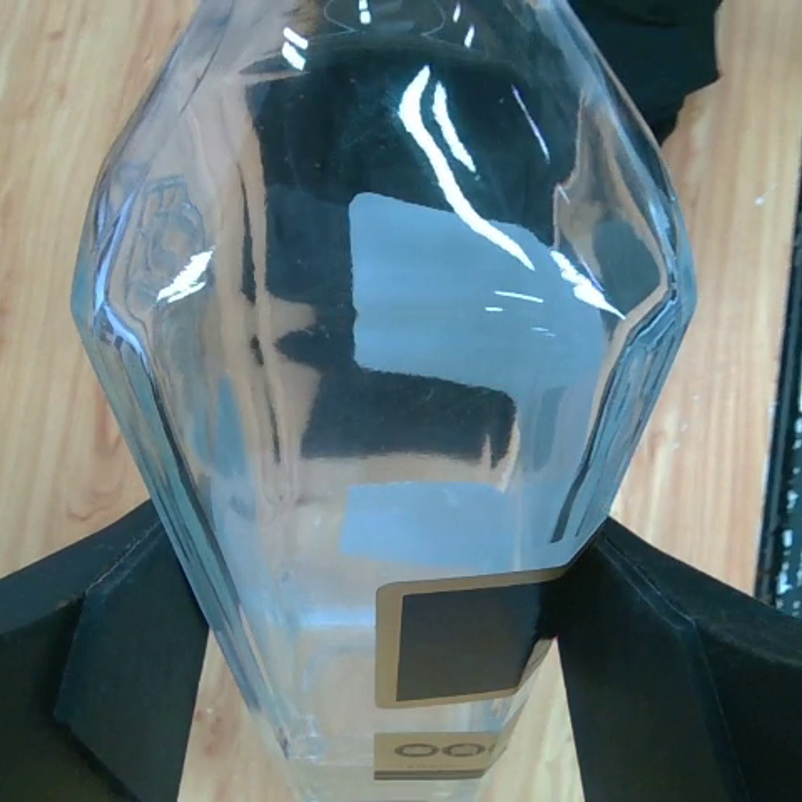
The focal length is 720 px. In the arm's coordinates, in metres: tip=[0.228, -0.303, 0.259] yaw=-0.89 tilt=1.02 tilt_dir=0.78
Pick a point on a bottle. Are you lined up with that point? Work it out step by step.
Bottle: at (385, 284)
Spot straight below the gripper: (386, 498)
Gap right in the image ≈ 0.014 m
Gap up in the image ≈ 0.018 m
Image right, in the arm's axes = (cos(yaw), sin(yaw)) = (cos(-0.89), sin(-0.89)) = (0.629, -0.777)
Image up, in the arm's axes = (-sin(yaw), cos(yaw)) = (0.777, 0.629)
Move = gap right × image right + gap up × image up = 0.014 × (0.629, -0.777) + 0.018 × (0.777, 0.629) = (0.023, 0.000) m
New position = tip + move = (0.228, -0.303) + (0.023, 0.000) = (0.251, -0.303) m
Length of the move = √(0.023² + 0.000²) = 0.023 m
Lined up (within 0.02 m)? 0.023 ≥ 0.02, so no
